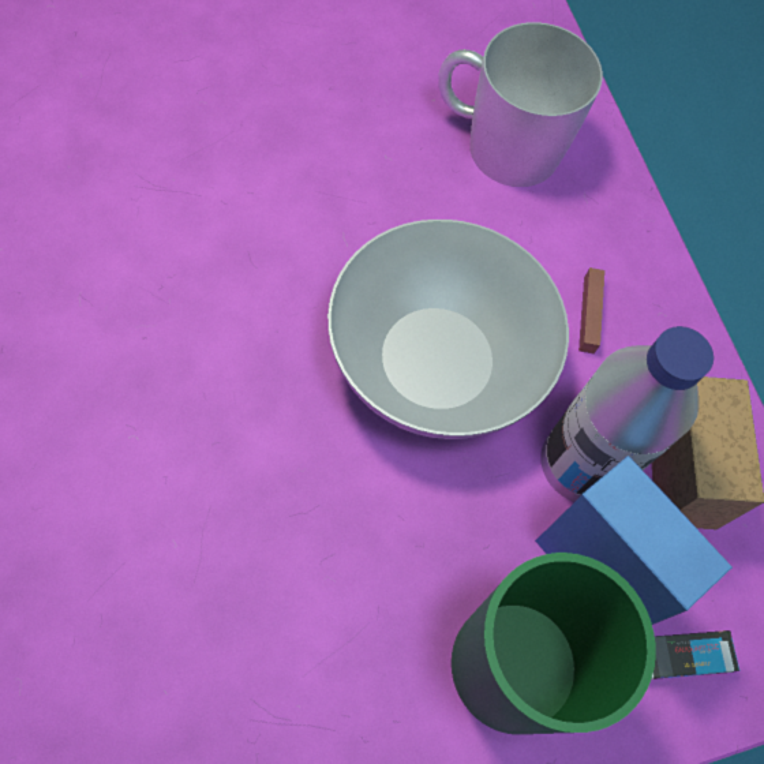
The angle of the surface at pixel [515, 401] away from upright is 39°.
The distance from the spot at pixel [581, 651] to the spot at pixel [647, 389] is 7 inches.
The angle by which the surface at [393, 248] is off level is 67°.
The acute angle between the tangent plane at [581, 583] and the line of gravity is 1°.
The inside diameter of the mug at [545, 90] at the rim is 3 inches.
